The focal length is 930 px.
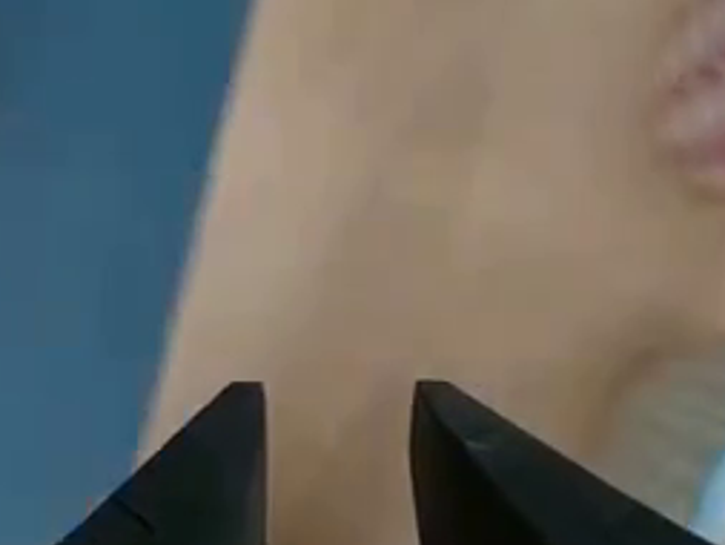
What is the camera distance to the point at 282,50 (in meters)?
0.261

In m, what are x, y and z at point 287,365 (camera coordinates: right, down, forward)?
(-0.022, 0.026, 0.257)

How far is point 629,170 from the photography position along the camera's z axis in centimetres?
25.9

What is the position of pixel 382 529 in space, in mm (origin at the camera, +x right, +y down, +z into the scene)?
(5, 71, 255)

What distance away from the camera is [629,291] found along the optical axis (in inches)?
10.14

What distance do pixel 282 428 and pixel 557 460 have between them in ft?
0.586

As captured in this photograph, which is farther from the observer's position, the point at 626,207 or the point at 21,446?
the point at 21,446

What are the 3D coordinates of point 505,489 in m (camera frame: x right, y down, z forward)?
(0.012, 0.018, 0.078)

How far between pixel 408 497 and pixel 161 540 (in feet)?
0.645

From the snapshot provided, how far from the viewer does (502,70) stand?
0.260 meters

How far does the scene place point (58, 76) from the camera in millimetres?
302

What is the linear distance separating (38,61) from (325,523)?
17.8 centimetres

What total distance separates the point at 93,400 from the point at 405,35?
15.3 centimetres

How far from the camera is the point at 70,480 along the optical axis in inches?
11.71

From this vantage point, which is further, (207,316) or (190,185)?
(190,185)

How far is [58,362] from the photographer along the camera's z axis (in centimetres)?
29.9

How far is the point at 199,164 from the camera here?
300 mm

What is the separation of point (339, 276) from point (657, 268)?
0.086 m

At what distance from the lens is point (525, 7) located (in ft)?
0.855

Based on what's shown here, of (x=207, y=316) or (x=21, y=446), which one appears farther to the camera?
(x=21, y=446)
